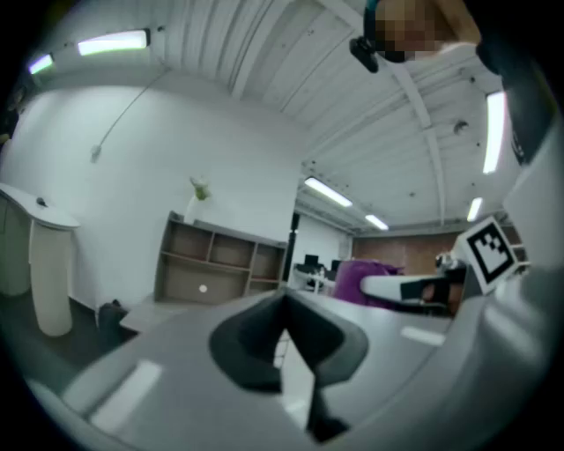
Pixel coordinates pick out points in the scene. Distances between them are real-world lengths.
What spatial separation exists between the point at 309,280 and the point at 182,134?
3990 millimetres

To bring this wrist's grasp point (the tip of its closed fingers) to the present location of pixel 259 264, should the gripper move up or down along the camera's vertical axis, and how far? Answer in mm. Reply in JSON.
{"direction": "down", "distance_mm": 271}

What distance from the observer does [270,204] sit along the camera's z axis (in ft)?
3.883

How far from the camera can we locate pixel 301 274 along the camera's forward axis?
138.03 inches

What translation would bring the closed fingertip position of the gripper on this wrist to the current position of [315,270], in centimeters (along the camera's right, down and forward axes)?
(84.9, 113.0, 319.2)

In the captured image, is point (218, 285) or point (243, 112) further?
point (243, 112)

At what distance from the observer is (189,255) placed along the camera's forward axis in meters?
0.810

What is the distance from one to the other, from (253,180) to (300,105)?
113.4cm

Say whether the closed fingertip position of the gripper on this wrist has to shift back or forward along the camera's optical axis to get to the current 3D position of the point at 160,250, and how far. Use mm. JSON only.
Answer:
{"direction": "forward", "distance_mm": 524}

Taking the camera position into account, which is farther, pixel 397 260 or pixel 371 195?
pixel 397 260

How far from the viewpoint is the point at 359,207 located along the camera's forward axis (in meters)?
3.287

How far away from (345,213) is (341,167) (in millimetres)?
2204

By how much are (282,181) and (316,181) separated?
3.379 ft

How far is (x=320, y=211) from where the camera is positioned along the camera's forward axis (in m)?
4.397

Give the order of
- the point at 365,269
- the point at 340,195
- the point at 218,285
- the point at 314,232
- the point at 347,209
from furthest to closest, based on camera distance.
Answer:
the point at 314,232 > the point at 347,209 > the point at 340,195 > the point at 218,285 > the point at 365,269

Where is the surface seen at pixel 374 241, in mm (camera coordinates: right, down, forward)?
(3720, 666, 4791)

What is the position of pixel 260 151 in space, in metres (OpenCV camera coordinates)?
(-0.218, -0.722, 1.177)

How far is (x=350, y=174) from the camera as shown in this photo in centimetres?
231.4

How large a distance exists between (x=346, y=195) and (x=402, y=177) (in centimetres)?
134.6

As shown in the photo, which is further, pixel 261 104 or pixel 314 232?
pixel 314 232

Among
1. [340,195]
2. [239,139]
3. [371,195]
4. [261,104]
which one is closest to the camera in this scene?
[239,139]

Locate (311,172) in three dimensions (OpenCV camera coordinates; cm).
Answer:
(57.0, -106.9, 251.7)

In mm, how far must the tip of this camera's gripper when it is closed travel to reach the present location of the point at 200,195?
925

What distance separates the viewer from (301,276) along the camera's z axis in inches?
140.50

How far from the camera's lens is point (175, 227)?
786mm

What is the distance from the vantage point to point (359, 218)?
4.228 m

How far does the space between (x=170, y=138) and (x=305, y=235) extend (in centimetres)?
421.8
